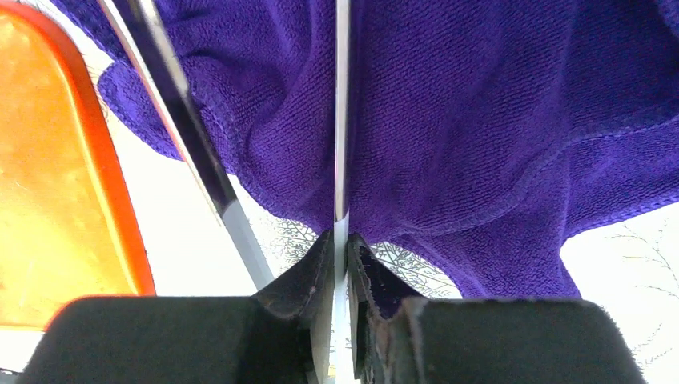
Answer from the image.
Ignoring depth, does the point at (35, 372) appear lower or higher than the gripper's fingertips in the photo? lower
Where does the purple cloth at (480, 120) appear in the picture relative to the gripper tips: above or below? above
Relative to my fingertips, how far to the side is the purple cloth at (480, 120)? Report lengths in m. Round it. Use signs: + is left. -0.04
